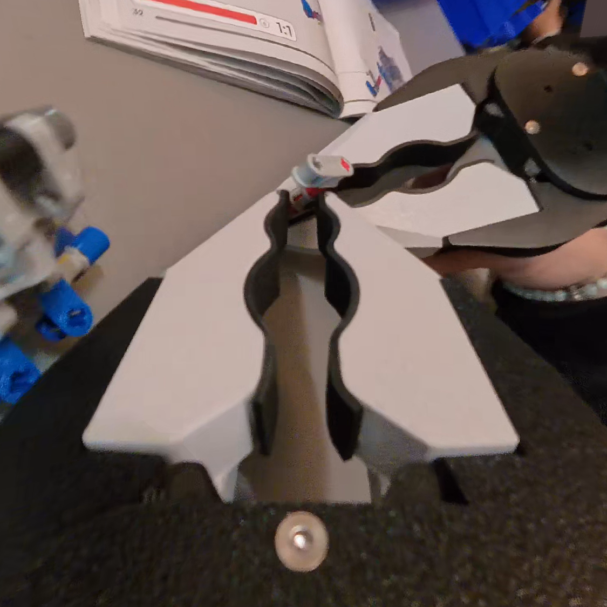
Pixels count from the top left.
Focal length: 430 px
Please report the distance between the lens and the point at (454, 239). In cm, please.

15.5 cm.

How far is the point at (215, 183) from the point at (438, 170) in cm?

11.4 cm.

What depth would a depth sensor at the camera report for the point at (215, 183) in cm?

15.9 cm.

